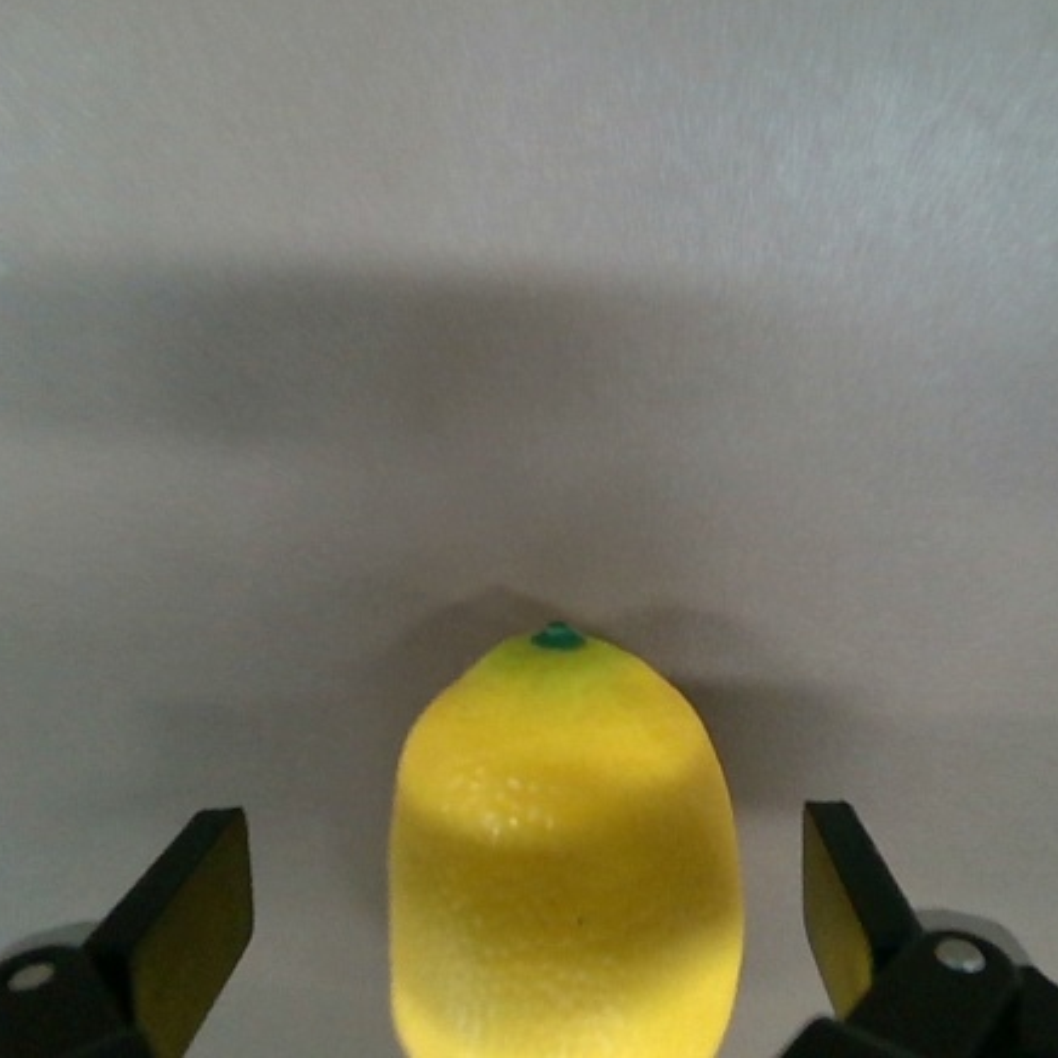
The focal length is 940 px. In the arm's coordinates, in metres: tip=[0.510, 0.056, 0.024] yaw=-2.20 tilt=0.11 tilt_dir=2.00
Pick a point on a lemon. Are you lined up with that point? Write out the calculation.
Lemon: at (564, 850)
Spot straight below the gripper: (526, 821)
Offset right in the image ≈ 0.009 m
Offset up in the image ≈ 0.011 m (measured parallel to the ground, though from here the point appears below the landing spot)
Image right, in the arm's axes = (cos(yaw), sin(yaw)) = (cos(-2.20), sin(-2.20)) = (-0.589, -0.808)
Image up, in the arm's axes = (-sin(yaw), cos(yaw)) = (0.808, -0.589)
Move = offset right × image right + offset up × image up = 0.009 × (-0.589, -0.808) + 0.011 × (0.808, -0.589) = (0.004, -0.014) m
Goal = tip + move = (0.510, 0.056) + (0.004, -0.014) = (0.514, 0.042) m
Distance to move = √(0.004² + (-0.014)²) = 0.015 m
Lined up (within 0.02 m)? 0.015 < 0.02, so yes
